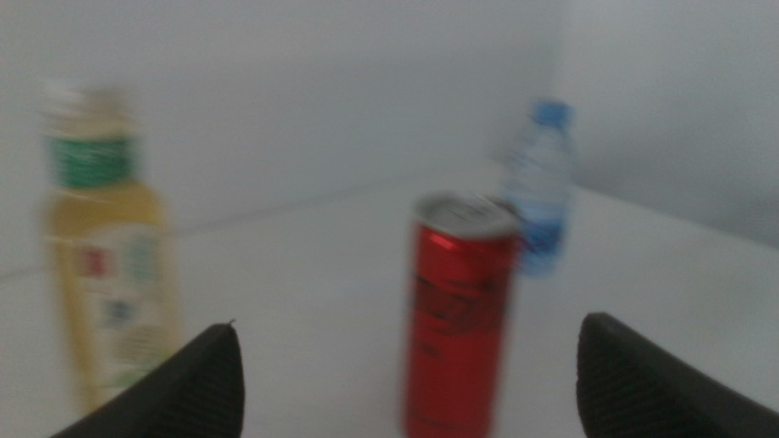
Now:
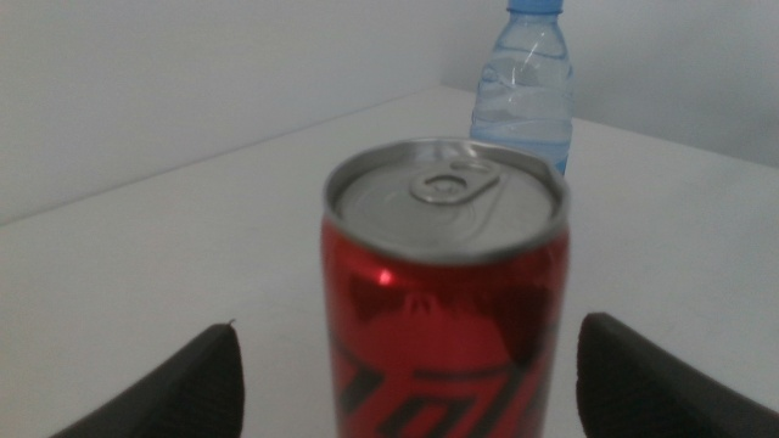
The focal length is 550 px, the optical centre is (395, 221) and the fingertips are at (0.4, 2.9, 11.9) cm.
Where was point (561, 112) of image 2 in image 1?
[563, 186]
